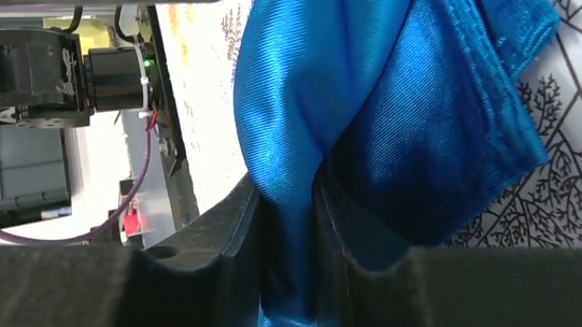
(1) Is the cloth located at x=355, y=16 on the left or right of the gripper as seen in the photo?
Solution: right
